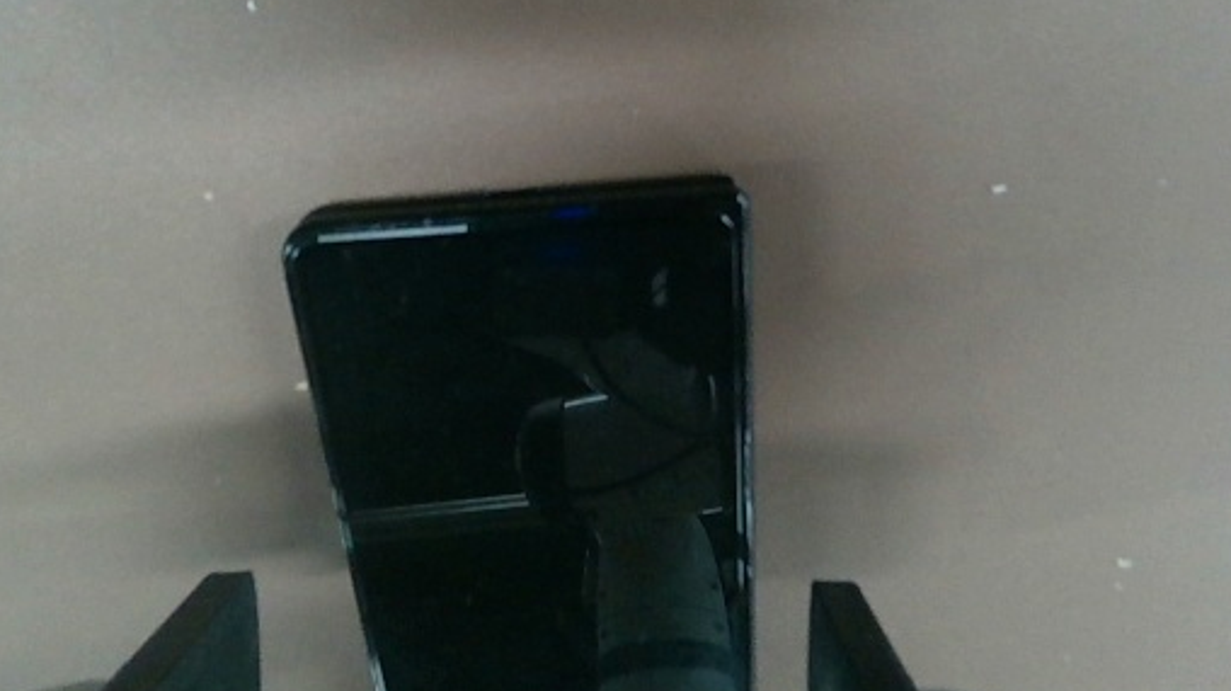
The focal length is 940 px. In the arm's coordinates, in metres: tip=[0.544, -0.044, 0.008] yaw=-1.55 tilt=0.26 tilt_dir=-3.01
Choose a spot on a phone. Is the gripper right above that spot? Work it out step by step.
Phone: pixel (529, 503)
Going straight down, the gripper lands at: (543, 585)
Error right in the image ≈ -0.002 m
Error up in the image ≈ 0.018 m
Image right, in the arm's axes = (cos(yaw), sin(yaw)) = (cos(-1.55), sin(-1.55)) = (0.021, -1.000)
Image up, in the arm's axes = (-sin(yaw), cos(yaw)) = (1.000, 0.021)
Move = error right × image right + error up × image up = -0.002 × (0.021, -1.000) + 0.018 × (1.000, 0.021) = (0.018, 0.002) m
Target = tip + move = (0.544, -0.044) + (0.018, 0.002) = (0.562, -0.042) m
Distance to move = √(0.018² + 0.002²) = 0.018 m
Lined up (within 0.02 m)? 0.018 < 0.02, so yes
